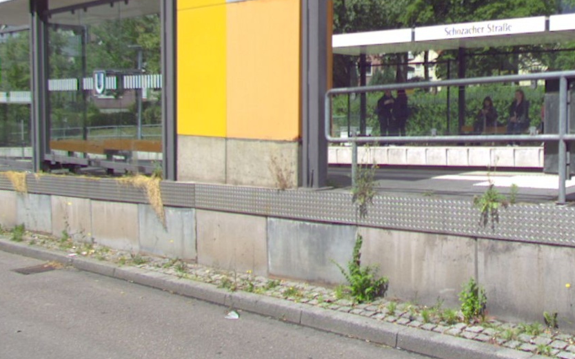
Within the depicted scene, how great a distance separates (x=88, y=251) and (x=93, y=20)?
19.3 feet

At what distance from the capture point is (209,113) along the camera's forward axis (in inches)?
292

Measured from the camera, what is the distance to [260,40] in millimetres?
6686

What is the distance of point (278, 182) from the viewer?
6.57 m

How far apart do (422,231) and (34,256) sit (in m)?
5.96

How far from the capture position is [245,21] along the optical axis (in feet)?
22.5

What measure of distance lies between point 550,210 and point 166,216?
185 inches

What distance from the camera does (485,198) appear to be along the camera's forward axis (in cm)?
484

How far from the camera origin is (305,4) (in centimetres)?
626

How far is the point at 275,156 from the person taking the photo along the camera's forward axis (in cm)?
665

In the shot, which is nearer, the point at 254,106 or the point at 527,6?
the point at 254,106

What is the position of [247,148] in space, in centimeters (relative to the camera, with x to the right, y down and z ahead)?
(-39, -31, 697)

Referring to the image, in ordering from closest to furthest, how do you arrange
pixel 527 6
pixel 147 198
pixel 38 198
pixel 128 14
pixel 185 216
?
1. pixel 185 216
2. pixel 147 198
3. pixel 38 198
4. pixel 128 14
5. pixel 527 6

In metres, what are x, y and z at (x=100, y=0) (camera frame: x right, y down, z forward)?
(-2.78, -2.62, 10.60)

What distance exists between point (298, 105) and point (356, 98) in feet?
2.18

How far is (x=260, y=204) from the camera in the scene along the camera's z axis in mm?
6736

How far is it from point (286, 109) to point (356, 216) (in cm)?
129

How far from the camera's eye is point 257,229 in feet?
22.3

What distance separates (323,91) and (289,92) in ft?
1.27

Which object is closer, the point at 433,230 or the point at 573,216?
the point at 573,216

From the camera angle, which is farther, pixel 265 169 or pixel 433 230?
pixel 265 169

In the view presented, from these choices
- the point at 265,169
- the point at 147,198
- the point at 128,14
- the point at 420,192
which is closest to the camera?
the point at 420,192

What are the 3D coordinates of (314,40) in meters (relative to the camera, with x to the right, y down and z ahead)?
(0.25, -1.21, 6.15)
